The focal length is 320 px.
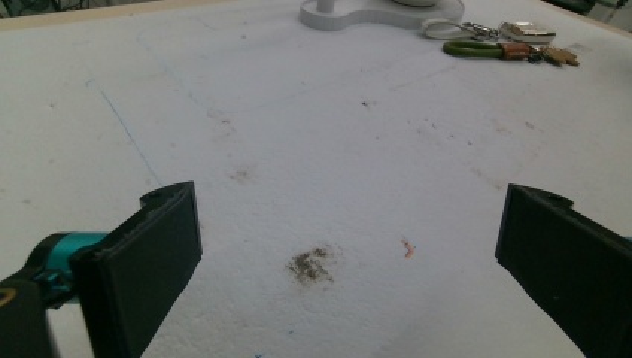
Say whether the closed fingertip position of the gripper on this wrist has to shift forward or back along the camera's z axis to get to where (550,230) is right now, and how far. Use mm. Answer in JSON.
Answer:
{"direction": "back", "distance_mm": 35}

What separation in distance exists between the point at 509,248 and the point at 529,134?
22.5 cm

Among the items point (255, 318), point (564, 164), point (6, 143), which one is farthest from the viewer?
point (564, 164)

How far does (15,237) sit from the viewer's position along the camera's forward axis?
0.159 m

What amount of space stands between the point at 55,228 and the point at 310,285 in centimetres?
13.4

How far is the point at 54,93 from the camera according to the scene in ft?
0.785

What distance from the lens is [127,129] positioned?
0.222m

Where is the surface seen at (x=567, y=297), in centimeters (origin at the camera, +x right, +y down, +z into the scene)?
(5.8, 2.7, 7.4)

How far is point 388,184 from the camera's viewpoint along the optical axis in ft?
0.701

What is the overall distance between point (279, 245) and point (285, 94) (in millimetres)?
145

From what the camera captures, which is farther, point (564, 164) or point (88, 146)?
point (564, 164)

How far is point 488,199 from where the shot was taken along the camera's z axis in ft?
0.705

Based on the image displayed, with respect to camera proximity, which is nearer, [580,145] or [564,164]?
[564,164]

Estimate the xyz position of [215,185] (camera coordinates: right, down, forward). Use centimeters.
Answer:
(-6.1, 0.4, 19.6)

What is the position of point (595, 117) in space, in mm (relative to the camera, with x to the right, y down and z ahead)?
(266, -59, 306)

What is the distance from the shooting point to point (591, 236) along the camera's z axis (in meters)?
0.068

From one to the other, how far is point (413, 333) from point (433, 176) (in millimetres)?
109

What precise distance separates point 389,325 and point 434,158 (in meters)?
0.130

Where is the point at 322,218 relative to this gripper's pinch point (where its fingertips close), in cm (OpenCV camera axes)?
(-0.6, 1.6, 7.5)

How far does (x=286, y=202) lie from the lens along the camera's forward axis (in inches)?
7.62

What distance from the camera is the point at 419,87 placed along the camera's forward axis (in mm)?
306

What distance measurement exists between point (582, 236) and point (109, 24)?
0.403m

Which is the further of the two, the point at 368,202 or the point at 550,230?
the point at 368,202

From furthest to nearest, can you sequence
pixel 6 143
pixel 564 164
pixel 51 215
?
1. pixel 564 164
2. pixel 6 143
3. pixel 51 215

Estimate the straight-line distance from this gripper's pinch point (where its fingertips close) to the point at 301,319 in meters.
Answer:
0.069

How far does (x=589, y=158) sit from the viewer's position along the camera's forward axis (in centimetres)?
25.8

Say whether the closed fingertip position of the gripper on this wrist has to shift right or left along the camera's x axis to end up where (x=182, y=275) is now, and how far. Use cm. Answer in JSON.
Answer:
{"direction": "left", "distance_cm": 4.4}
